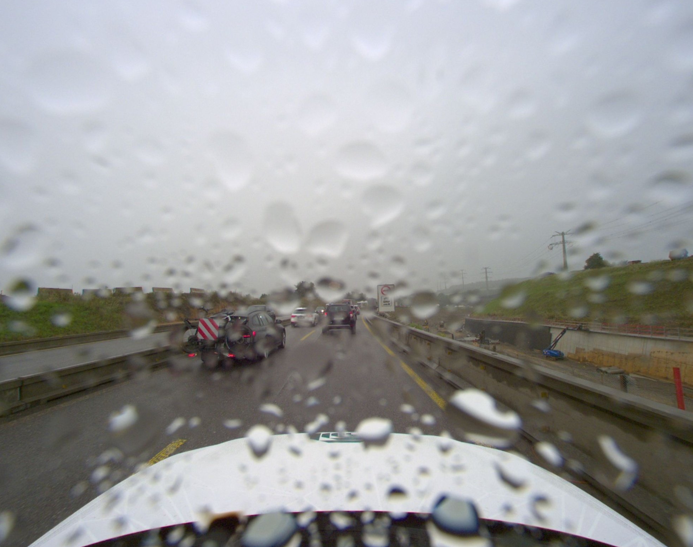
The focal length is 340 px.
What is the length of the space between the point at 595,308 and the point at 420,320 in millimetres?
58337

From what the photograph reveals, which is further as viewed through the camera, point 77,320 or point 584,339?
point 584,339

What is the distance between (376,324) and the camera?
2111 centimetres

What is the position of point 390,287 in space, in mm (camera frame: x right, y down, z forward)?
(3143, 1087, 25455)

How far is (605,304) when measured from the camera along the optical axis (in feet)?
213

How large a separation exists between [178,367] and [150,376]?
1.97 feet

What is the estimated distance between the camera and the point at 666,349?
41.8m

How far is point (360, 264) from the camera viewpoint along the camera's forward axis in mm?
25609

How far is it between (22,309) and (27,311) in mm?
232

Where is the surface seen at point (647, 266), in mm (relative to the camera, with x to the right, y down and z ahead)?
(60544, -1157, 72335)

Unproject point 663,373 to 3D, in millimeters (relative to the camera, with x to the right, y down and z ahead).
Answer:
(37599, 11842, 41697)

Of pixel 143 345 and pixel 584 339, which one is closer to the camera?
pixel 143 345

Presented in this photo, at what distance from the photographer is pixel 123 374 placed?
730 centimetres

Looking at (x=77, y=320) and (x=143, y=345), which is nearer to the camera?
(x=143, y=345)

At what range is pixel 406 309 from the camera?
82.4 feet

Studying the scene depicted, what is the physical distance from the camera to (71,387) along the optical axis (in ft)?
19.6

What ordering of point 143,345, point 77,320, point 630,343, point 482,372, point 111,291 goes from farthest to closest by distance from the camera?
point 630,343 → point 111,291 → point 77,320 → point 143,345 → point 482,372

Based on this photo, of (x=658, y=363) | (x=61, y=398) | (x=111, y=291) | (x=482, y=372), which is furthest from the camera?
(x=658, y=363)

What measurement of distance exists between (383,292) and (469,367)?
20.0 m

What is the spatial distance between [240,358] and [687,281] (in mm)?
69237

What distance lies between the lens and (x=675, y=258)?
227 feet

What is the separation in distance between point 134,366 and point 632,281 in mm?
81578

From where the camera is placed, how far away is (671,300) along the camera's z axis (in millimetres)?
51049
